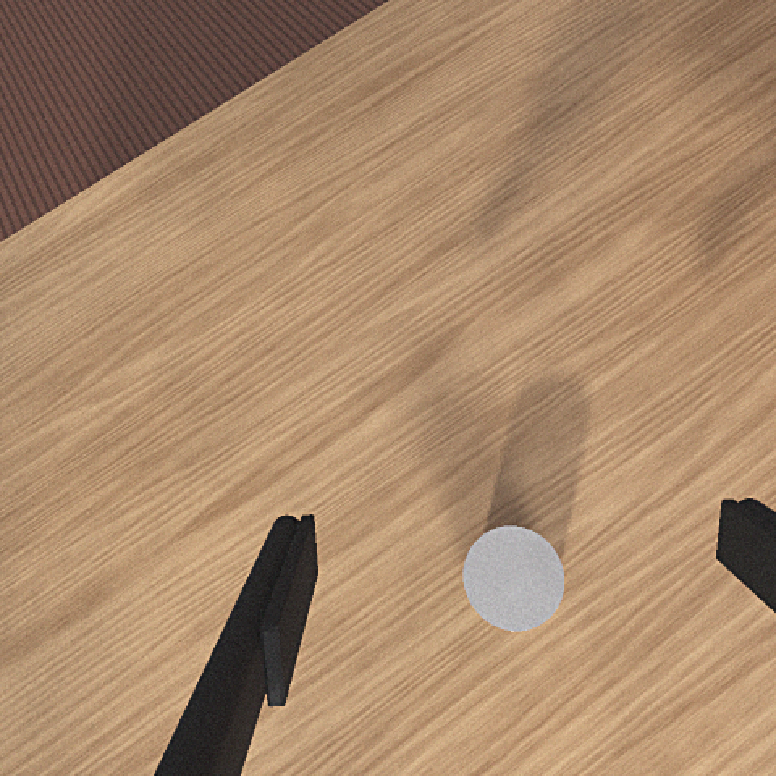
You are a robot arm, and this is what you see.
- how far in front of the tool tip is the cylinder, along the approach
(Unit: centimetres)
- Roughly 2.7 cm.
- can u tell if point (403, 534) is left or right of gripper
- Hmm, left.
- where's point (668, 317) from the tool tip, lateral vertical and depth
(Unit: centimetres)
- Go 7.3 cm right, 3.2 cm up and 9.8 cm forward.
